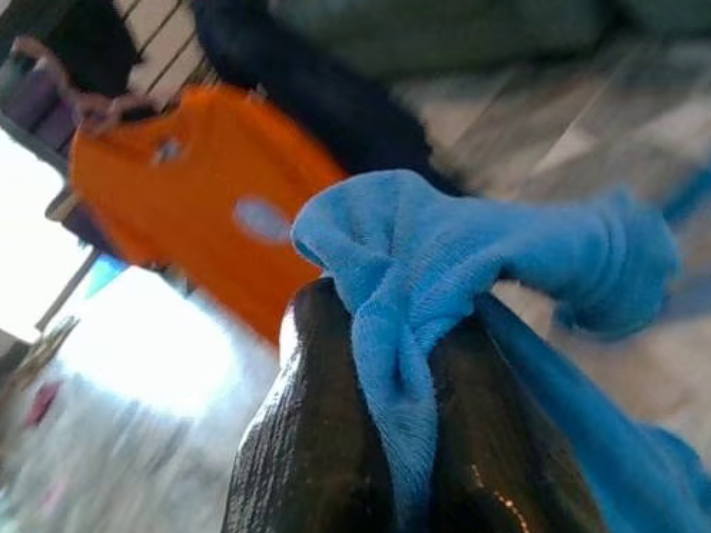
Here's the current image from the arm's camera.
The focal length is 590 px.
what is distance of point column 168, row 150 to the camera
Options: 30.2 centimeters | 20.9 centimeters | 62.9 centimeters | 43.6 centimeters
62.9 centimeters
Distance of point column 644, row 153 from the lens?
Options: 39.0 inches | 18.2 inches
39.0 inches
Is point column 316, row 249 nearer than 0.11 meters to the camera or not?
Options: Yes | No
Yes
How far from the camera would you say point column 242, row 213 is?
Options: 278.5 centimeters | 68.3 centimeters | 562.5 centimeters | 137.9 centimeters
68.3 centimeters
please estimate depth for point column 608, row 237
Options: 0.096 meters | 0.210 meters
0.096 meters
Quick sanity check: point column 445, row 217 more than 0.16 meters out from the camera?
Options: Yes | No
No
